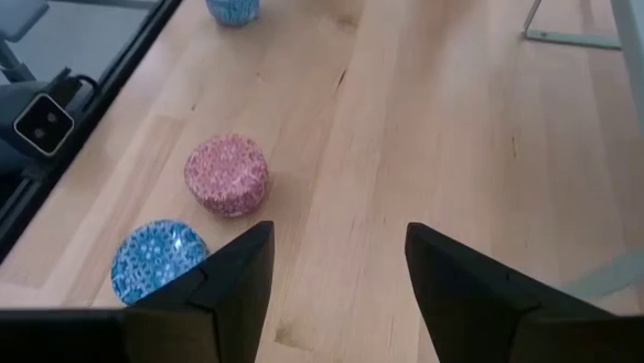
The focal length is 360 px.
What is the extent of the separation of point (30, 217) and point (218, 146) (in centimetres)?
18.5

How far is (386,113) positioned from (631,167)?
204 mm

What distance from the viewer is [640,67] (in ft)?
0.58

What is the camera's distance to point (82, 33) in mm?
1551

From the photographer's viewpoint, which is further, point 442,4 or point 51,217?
point 442,4

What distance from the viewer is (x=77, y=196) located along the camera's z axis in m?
0.31

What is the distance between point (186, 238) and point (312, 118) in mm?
162

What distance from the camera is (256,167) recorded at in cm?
27.1

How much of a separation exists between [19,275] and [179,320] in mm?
321

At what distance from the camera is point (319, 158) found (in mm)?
316

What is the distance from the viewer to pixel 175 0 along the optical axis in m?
0.45

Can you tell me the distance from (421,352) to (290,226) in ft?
0.42

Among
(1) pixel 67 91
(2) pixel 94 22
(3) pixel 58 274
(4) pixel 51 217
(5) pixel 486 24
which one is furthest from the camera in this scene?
(2) pixel 94 22

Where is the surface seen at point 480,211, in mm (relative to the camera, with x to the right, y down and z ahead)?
(124, 23, 285)

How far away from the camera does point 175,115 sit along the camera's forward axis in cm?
35.0

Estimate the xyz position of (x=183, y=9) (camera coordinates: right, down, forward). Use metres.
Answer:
(-0.174, -0.216, 0.438)

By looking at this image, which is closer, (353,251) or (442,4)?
(353,251)

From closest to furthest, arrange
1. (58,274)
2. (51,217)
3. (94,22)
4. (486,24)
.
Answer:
(58,274)
(51,217)
(486,24)
(94,22)

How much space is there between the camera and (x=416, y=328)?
0.24 metres

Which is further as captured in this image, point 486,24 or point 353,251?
point 486,24

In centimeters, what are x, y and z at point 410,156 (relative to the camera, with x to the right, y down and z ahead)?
(7.7, -2.2, 31.3)

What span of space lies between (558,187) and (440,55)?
6.78 inches

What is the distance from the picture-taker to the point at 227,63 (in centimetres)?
38.3
